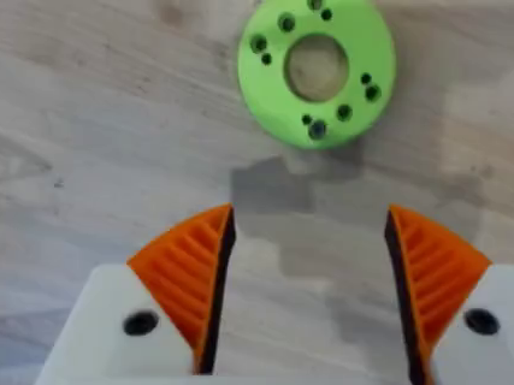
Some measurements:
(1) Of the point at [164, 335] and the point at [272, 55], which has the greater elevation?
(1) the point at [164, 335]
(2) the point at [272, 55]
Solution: 1
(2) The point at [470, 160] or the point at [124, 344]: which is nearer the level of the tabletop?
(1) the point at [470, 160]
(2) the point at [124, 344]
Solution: 1
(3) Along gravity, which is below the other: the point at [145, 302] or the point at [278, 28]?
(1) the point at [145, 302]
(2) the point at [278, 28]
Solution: 2
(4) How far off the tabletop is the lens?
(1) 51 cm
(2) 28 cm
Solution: 2
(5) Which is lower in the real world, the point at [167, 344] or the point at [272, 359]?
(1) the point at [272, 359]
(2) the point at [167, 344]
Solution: 1
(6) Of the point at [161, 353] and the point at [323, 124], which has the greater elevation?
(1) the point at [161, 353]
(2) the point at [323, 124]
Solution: 1
